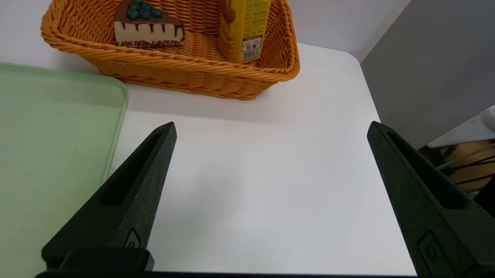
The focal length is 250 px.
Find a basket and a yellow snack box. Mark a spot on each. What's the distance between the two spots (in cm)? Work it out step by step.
Basket: pixel (188, 68), depth ~ 28.3 cm
Yellow snack box: pixel (244, 12), depth ~ 32.4 cm
Difference in the image plane ~ 10.5 cm
Depth difference = 32.4 - 28.3 = 4.1 cm
Distance = sqrt(difference in the image plane**2 + depth difference**2) = sqrt(10.5**2 + 4.1**2) = 11.3 cm
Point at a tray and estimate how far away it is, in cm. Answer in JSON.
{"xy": [62, 106], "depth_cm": 31.0}
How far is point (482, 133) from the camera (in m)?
0.868
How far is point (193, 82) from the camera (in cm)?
34.0
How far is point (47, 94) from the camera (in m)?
0.314
